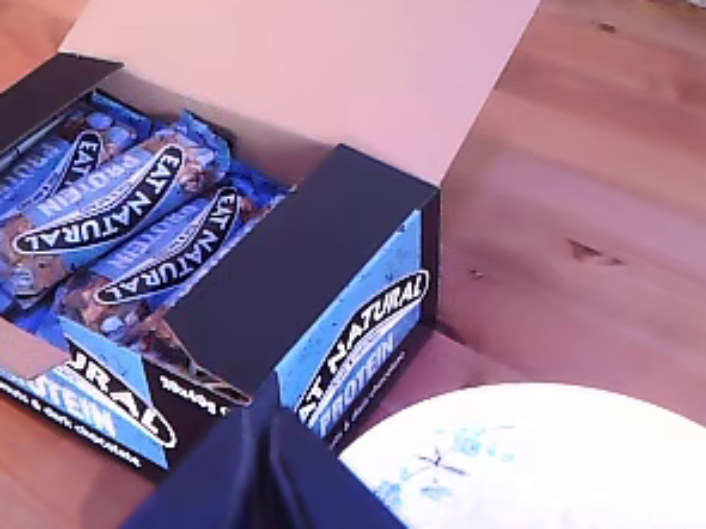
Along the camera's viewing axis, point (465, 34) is 491 millimeters out.
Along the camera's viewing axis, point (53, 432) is 489 millimeters out.
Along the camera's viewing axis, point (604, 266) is 555 millimeters out.
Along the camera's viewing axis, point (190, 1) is 547 millimeters out.
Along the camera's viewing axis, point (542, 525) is 436 millimeters out.
